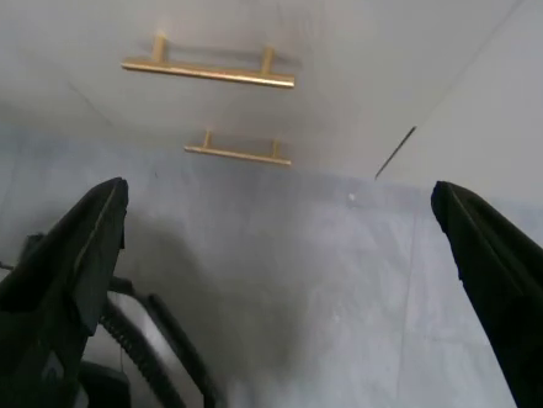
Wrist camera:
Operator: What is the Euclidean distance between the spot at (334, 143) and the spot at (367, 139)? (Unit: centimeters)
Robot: 4.6 centimeters
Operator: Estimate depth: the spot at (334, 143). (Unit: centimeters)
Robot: 54.9 centimeters
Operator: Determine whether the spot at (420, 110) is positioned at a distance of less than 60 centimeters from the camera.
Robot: yes
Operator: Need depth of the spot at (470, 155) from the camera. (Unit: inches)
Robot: 21.0 inches
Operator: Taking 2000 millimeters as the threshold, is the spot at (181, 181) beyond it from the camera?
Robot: no
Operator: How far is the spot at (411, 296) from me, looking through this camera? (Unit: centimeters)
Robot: 70.2 centimeters
